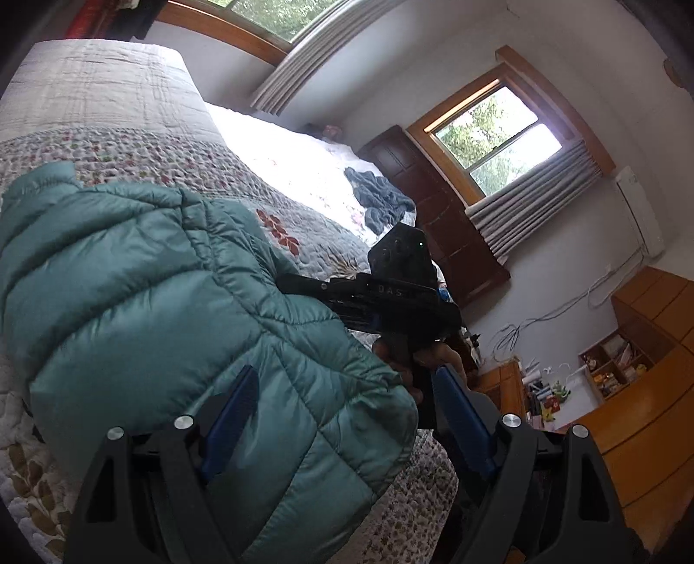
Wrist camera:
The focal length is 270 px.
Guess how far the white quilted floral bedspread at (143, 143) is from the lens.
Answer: ~0.25 meters
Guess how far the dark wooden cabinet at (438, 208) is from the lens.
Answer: ~2.12 meters
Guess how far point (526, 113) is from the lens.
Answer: ~1.64 meters
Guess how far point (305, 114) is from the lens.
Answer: ~2.02 meters
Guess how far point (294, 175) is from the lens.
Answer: ~1.23 meters
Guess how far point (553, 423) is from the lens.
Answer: ~1.51 meters
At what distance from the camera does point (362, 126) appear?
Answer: ~2.36 meters
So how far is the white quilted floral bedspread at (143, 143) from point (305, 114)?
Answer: ~2.29 meters
